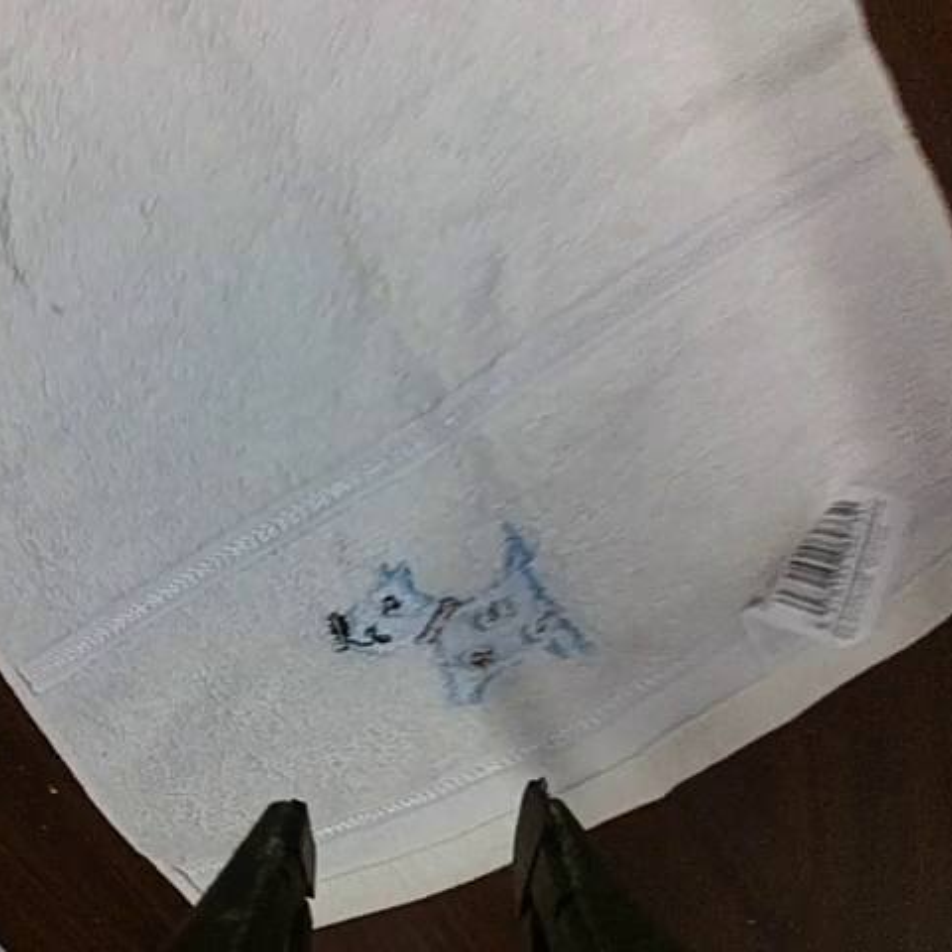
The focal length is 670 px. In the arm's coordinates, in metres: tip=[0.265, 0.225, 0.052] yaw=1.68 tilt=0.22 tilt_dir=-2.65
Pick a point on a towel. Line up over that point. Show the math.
Towel: pixel (415, 407)
Where the gripper would land: (431, 685)
Gap right in the image ~ -0.003 m
Gap up in the image ~ 0.058 m
Image right, in the arm's axes = (cos(yaw), sin(yaw)) = (cos(1.68), sin(1.68)) = (-0.109, 0.994)
Image up, in the arm's axes = (-sin(yaw), cos(yaw)) = (-0.994, -0.109)
Move = gap right * image right + gap up * image up = -0.003 * (-0.109, 0.994) + 0.058 * (-0.994, -0.109) = (-0.057, -0.009) m
New position = tip + move = (0.265, 0.225) + (-0.057, -0.009) = (0.208, 0.216) m
Length of the move = sqrt((-0.057)**2 + (-0.009)**2) = 0.058 m
Lined up before the move (within 0.02 m)? 0.058 >= 0.02, so no
